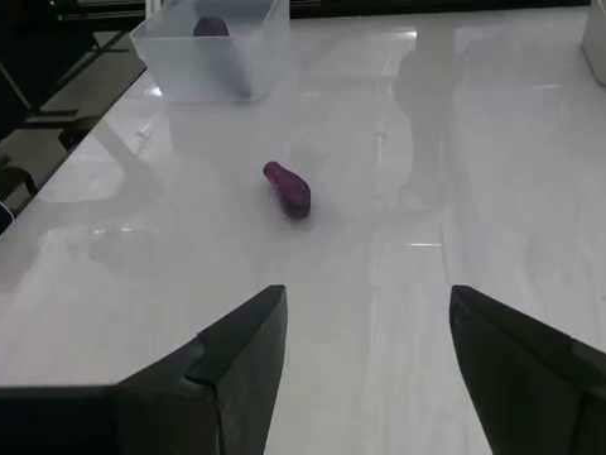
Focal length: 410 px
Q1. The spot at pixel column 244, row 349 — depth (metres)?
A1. 0.070 metres

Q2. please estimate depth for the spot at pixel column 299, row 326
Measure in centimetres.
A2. 23.2 centimetres

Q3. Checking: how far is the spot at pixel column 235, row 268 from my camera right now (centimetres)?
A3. 26.8 centimetres

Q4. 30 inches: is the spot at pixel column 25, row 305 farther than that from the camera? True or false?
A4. false

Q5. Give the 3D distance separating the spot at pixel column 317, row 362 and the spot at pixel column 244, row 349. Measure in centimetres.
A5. 15.6 centimetres

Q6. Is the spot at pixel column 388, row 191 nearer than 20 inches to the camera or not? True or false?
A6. true

